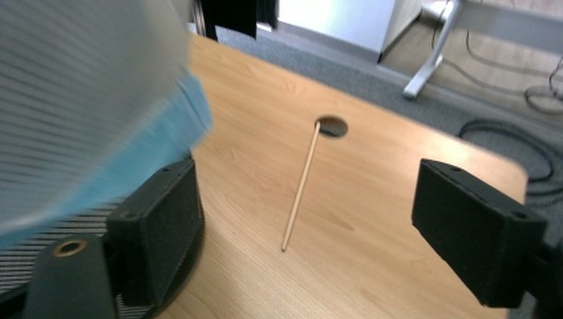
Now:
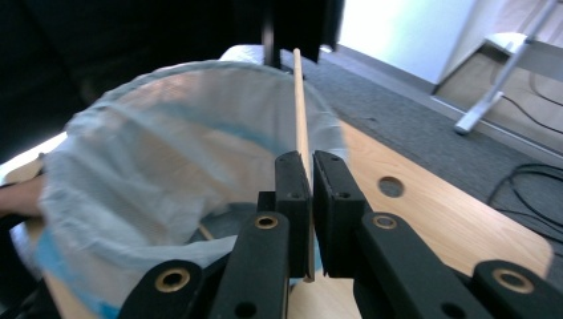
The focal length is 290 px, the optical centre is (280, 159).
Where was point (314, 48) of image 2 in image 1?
[251, 25]
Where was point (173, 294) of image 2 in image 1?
on the gripper
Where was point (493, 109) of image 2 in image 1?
[436, 73]
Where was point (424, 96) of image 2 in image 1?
[370, 66]
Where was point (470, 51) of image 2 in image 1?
[409, 19]
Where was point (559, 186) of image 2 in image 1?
[504, 139]
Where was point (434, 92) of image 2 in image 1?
[380, 61]
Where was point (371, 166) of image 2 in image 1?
[305, 107]
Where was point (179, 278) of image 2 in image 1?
on the gripper
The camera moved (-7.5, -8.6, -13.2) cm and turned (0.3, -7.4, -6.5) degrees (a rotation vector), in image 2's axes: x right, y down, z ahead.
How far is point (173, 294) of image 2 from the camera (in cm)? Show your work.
In image 1: it moves with the camera, so can't triangulate
Depth ≈ 5.3 cm
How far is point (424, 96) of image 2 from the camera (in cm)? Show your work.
In image 1: (370, 66)
Lens distortion: small
With the camera's turn undone = (370, 66) rotated by (-0.3, 7.4, 6.5) degrees = (423, 76)
Parallax in y = 76 − 96 = -20 px
Pixels from centre = 76 − 159 = -83 px
Depth = (focal length × move down − pixels from centre × move ahead) ÷ parallax = (290 × (-8.6) − (-83) × (-13.2)) ÷ (-20) = (-2494 − 1095.6) ÷ (-20) = -3589.6 ÷ (-20) = 179.5 cm
